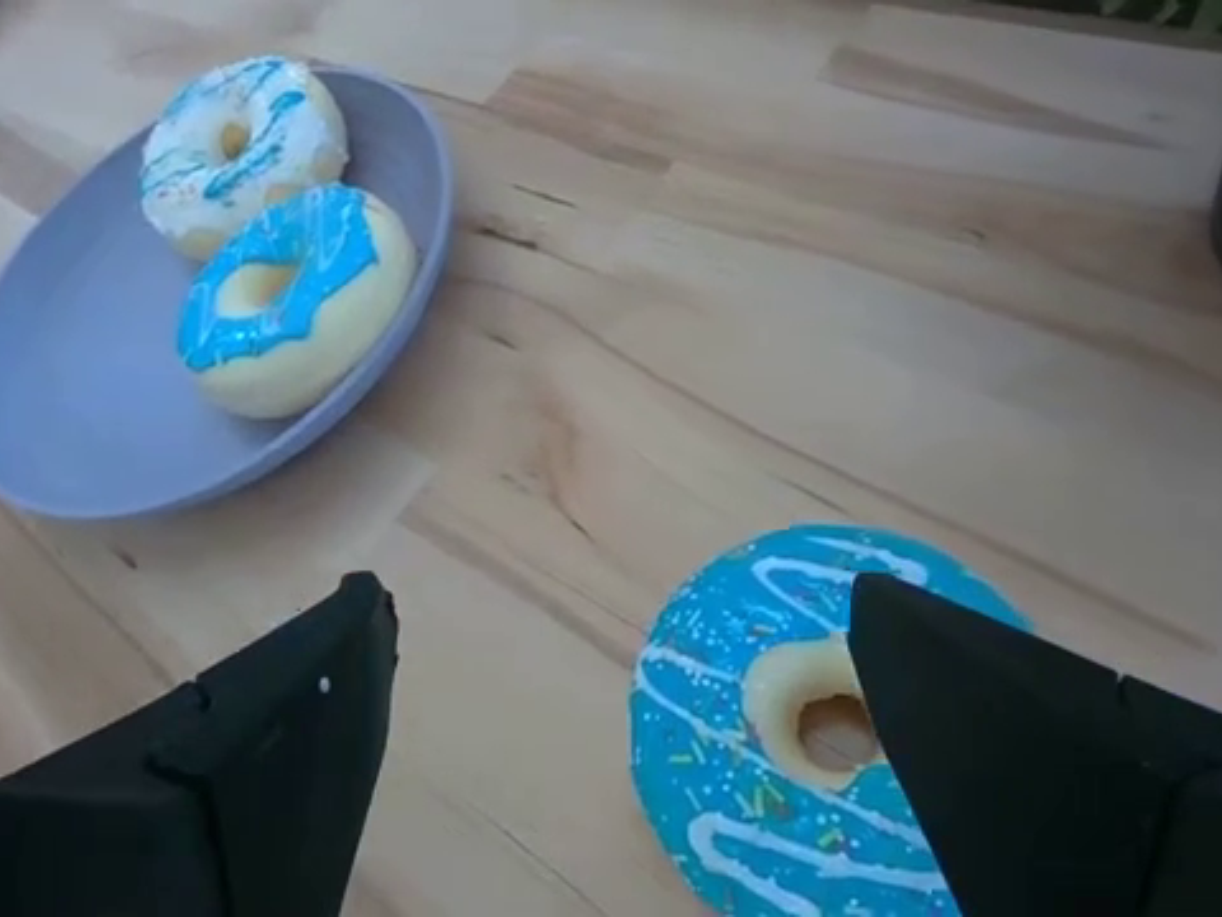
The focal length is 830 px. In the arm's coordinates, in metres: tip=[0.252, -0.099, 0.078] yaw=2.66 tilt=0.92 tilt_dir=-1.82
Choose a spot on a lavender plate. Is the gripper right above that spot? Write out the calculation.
Lavender plate: at (64, 406)
Going straight down, the gripper lands at: (695, 716)
Offset right in the image ≈ -0.220 m
Offset up in the image ≈ 0.130 m
Image right, in the arm's axes = (cos(yaw), sin(yaw)) = (cos(2.66), sin(2.66)) = (-0.886, 0.463)
Image up, in the arm's axes = (-sin(yaw), cos(yaw)) = (-0.463, -0.886)
Move = offset right · image right + offset up · image up = -0.220 · (-0.886, 0.463) + 0.130 · (-0.463, -0.886) = (0.135, -0.217) m
Target = tip + move = (0.252, -0.099) + (0.135, -0.217) = (0.387, -0.316) m
Length of the move = √(0.135² + (-0.217)²) = 0.256 m
Lined up (within 0.02 m)? 0.256 ≥ 0.02, so no
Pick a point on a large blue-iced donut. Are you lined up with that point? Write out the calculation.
Large blue-iced donut: at (765, 762)
Going straight down, the gripper lands at: (695, 716)
Offset right in the image ≈ 0.011 m
Offset up in the image ≈ -0.009 m
Image right, in the arm's axes = (cos(yaw), sin(yaw)) = (cos(2.66), sin(2.66)) = (-0.886, 0.463)
Image up, in the arm's axes = (-sin(yaw), cos(yaw)) = (-0.463, -0.886)
Move = offset right · image right + offset up · image up = 0.011 · (-0.886, 0.463) + (-0.009) · (-0.463, -0.886) = (-0.006, 0.013) m
Target = tip + move = (0.252, -0.099) + (-0.006, 0.013) = (0.246, -0.086) m
Length of the move = √((-0.006)² + 0.013²) = 0.014 m
Lined up (within 0.02 m)? 0.014 < 0.02, so yes
